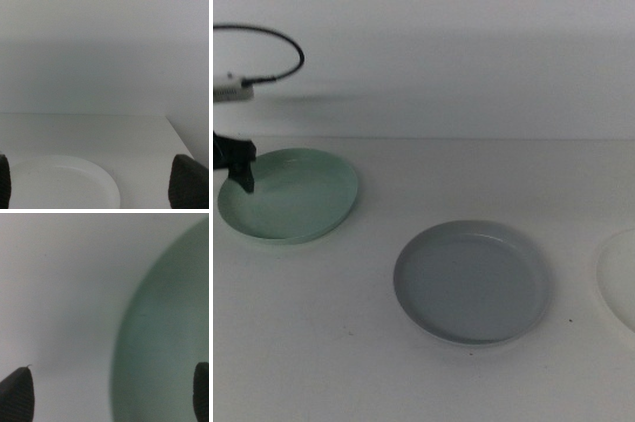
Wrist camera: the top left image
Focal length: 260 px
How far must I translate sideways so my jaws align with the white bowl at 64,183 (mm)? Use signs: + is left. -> +24
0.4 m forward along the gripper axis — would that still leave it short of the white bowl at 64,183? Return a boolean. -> false
